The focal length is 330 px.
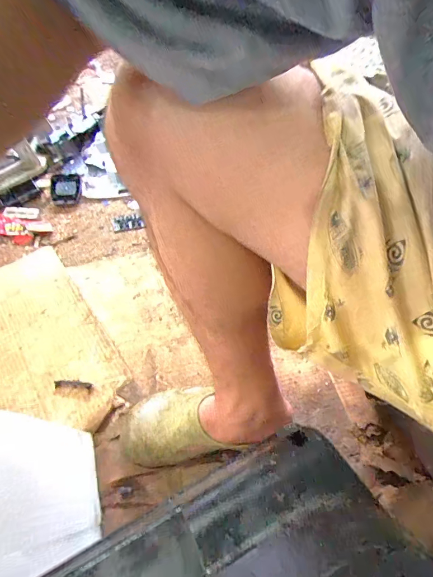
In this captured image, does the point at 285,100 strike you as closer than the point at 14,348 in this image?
Yes

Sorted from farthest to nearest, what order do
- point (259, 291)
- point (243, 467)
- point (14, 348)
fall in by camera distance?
point (14, 348)
point (259, 291)
point (243, 467)

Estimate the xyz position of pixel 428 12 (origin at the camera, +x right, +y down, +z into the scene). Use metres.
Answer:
(0.084, -0.110, 0.132)

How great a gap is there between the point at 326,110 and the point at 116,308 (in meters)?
0.563

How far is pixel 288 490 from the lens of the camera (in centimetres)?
19.6

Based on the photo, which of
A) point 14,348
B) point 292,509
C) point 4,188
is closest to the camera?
point 292,509

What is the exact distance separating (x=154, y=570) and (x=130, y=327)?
505 millimetres

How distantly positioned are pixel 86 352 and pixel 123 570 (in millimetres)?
481

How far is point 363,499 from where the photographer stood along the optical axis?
18.9 centimetres

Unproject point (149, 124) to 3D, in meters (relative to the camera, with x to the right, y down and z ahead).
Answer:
(-0.049, -0.118, 0.239)

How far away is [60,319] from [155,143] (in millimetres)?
540

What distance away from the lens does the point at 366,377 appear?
0.310m

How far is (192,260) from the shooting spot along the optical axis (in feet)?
1.004

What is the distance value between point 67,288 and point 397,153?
67.3cm

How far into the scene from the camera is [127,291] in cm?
71.7

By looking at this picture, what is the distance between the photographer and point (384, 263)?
0.794 ft

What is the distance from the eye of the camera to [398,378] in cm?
28.9

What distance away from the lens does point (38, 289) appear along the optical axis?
728mm

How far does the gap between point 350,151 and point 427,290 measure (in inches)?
4.56

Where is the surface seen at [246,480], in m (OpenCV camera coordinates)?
(0.019, 0.121, 0.209)

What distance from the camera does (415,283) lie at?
24.7 cm

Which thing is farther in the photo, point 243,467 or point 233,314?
point 233,314

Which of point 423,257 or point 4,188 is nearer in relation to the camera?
point 423,257
